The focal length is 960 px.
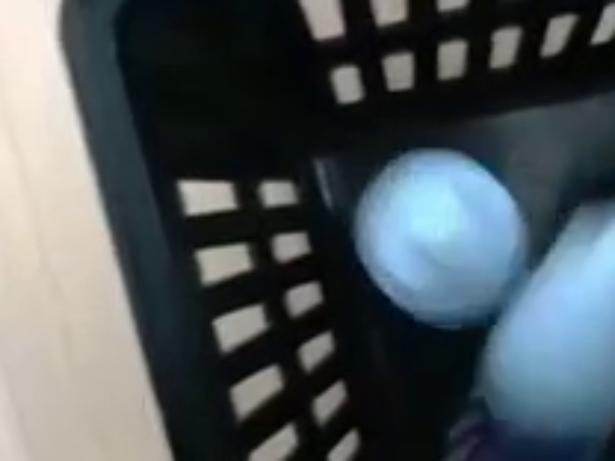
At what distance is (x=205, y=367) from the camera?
8.9 cm

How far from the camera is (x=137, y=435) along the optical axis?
14.6 cm

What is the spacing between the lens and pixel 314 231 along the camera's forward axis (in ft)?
0.450

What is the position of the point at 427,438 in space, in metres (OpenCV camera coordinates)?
(0.018, 0.030, 0.138)

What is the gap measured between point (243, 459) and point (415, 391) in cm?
5.1

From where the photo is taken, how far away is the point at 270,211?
0.118 meters

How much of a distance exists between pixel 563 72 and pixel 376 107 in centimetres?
2.6

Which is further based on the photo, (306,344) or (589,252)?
(306,344)

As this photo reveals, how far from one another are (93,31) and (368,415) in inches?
2.83

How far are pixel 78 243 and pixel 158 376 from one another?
62 millimetres

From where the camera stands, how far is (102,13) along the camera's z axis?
8.8 centimetres

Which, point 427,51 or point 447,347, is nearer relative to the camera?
point 427,51

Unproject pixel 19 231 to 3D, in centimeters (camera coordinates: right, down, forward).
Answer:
(-4.1, 0.1, 14.7)

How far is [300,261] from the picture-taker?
0.413 feet

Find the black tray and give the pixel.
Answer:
(258, 308)

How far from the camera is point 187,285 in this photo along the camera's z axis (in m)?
0.090

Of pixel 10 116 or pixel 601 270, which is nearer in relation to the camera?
pixel 601 270

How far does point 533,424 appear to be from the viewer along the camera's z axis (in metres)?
0.108
